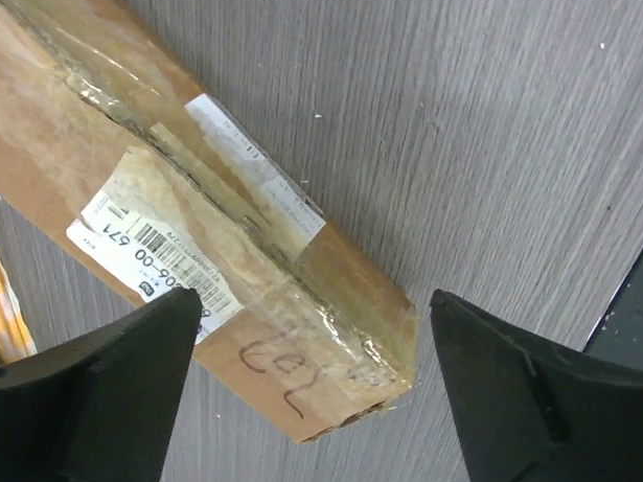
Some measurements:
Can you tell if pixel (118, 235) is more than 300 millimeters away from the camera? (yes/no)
no
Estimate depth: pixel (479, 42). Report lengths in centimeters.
about 17.7 centimeters
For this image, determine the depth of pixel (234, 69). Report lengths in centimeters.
about 20.0 centimeters
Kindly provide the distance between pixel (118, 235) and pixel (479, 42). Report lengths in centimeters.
about 17.4 centimeters
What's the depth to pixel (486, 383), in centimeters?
about 10.0 centimeters
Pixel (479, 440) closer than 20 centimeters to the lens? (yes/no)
yes
